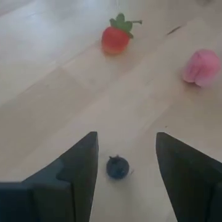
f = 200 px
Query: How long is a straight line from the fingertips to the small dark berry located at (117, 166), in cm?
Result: 3.6
